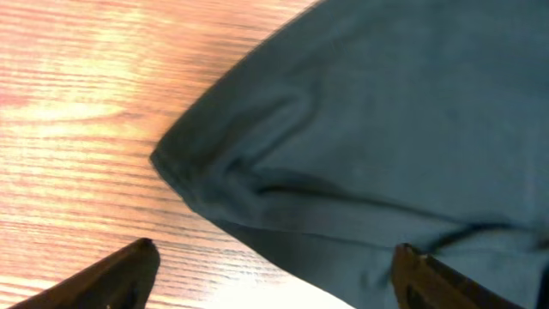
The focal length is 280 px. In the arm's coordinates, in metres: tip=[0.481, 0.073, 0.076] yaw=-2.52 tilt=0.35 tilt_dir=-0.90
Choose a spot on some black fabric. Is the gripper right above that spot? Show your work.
Black fabric: pixel (361, 146)
Spot straight below the gripper: (276, 193)
Error right in the image ≈ 0.053 m
Error up in the image ≈ 0.031 m
Image right, in the arm's axes = (cos(yaw), sin(yaw)) = (cos(-2.52), sin(-2.52)) = (-0.813, -0.582)
Image up, in the arm's axes = (-sin(yaw), cos(yaw)) = (0.582, -0.813)
Move = error right * image right + error up * image up = 0.053 * (-0.813, -0.582) + 0.031 * (0.582, -0.813) = (-0.025, -0.056) m
Goal = tip + move = (0.481, 0.073) + (-0.025, -0.056) = (0.456, 0.017) m
Length of the move = sqrt((-0.025)^2 + (-0.056)^2) = 0.061 m
Lined up (within 0.02 m)? 0.061 >= 0.02, so no
